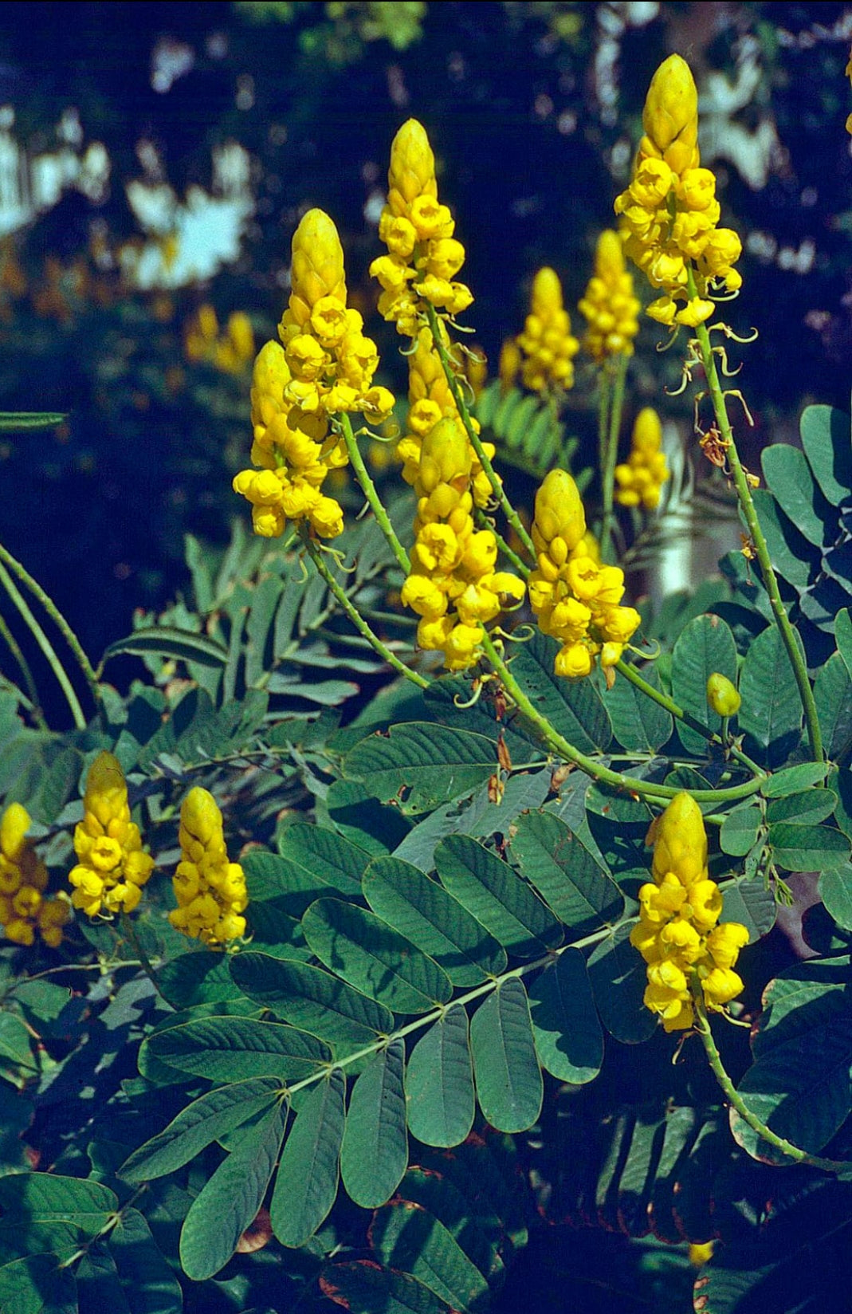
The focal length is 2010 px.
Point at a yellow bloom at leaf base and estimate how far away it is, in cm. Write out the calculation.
Location: (685, 922)
Endpoints: (677, 795), (691, 1024)
Span in the image = sqrt((691 - 677)^2 + (1024 - 795)^2) = 229 px
True span: about 12.2 cm
Depth = focal length * true span / span in the image = 2010 * 12.2 / 229 = 107.1 cm
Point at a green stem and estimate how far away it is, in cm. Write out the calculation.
Location: (759, 539)
Endpoints: (692, 275), (822, 760)
Span in the image = sqrt((822 - 692)^2 + (760 - 275)^2) = 502 px
True span: about 29.3 cm
Depth = focal length * true span / span in the image = 2010 * 29.3 / 502 = 117.3 cm
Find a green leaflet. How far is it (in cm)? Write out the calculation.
Location: (239, 1048)
Endpoints: (146, 1044), (330, 1054)
Span in the image = sqrt((330 - 146)^2 + (1054 - 1044)^2) = 184 px
True span: about 11.0 cm
Depth = focal length * true span / span in the image = 2010 * 11.0 / 184 = 120.2 cm
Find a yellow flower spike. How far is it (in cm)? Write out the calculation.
Location: (107, 845)
Endpoints: (105, 753), (107, 914)
Span in the image = sqrt((107 - 105)^2 + (914 - 753)^2) = 161 px
True span: about 10.3 cm
Depth = focal length * true span / span in the image = 2010 * 10.3 / 161 = 128.6 cm
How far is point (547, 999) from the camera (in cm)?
119.1
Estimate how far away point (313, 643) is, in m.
1.69
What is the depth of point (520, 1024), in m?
1.18
